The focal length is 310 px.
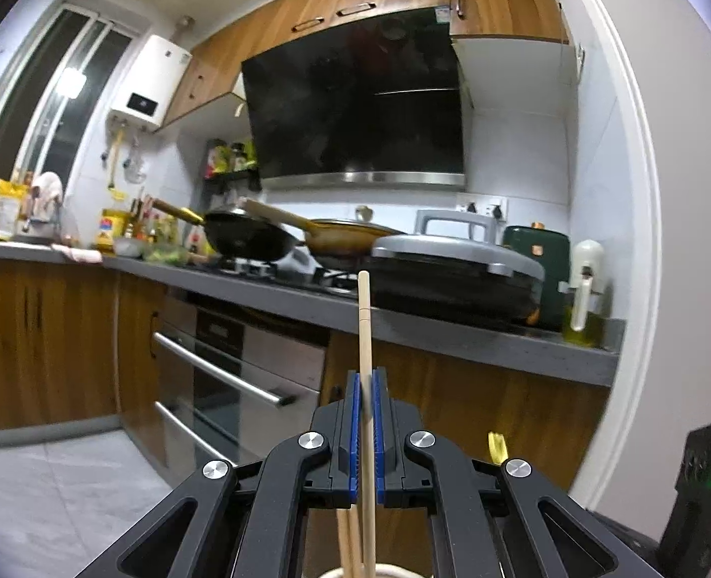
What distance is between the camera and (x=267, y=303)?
0.540m

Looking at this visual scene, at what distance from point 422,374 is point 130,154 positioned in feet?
6.182

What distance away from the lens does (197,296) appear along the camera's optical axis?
0.751 m

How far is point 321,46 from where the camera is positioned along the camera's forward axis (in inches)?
33.45

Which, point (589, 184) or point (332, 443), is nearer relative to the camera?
point (332, 443)

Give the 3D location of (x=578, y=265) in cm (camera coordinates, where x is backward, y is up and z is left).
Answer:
(-36.3, 3.7, -31.9)

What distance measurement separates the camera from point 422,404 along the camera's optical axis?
0.425 m

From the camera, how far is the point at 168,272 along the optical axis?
725mm

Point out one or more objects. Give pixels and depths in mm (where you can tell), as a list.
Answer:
- kitchen counter (468,333): 378 mm
- grey lidded cooker (453,268): 368 mm
- wooden chopstick (364,323)

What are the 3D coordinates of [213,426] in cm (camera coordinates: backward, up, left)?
(-65.1, -33.1, 35.3)

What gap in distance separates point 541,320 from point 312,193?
0.988 meters

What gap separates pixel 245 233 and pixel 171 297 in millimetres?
333

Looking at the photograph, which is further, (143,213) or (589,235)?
(143,213)

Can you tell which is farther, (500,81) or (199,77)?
(199,77)

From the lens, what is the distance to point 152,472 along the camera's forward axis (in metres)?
0.853

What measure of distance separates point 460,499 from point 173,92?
6.791 ft

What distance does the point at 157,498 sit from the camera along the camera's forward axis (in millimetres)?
727

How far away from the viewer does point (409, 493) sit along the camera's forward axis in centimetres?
6.6
